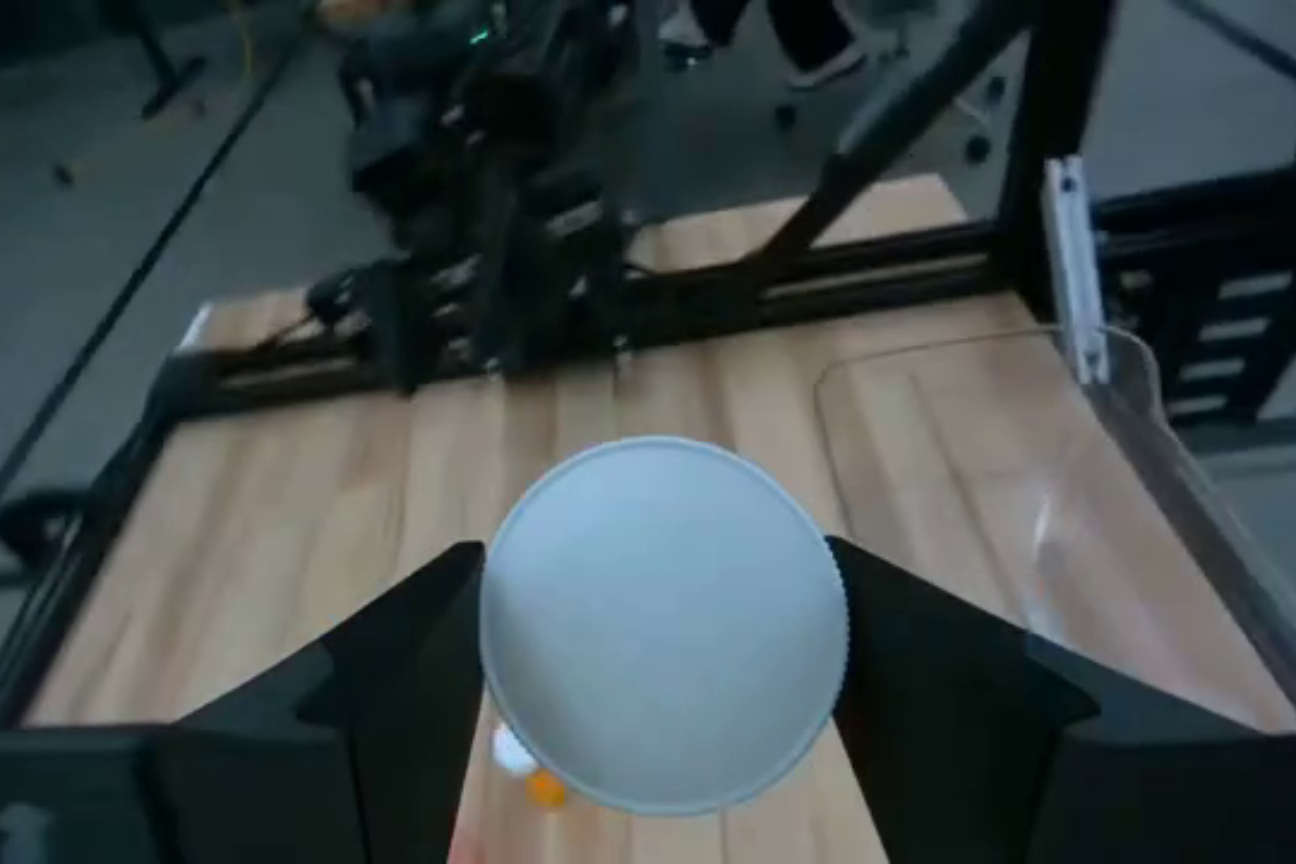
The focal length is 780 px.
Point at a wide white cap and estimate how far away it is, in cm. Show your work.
Location: (663, 598)
Endpoints: (663, 438), (663, 812)
Span in the image = 812 - 438 = 374 px
Actual span ≈ 4.4 cm
Distance from the camera = focal length * actual span / span in the image = 780 * 4.4 / 374 = 9.2 cm
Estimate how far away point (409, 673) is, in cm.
7.2
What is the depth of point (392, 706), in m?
0.068
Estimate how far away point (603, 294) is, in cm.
63.6
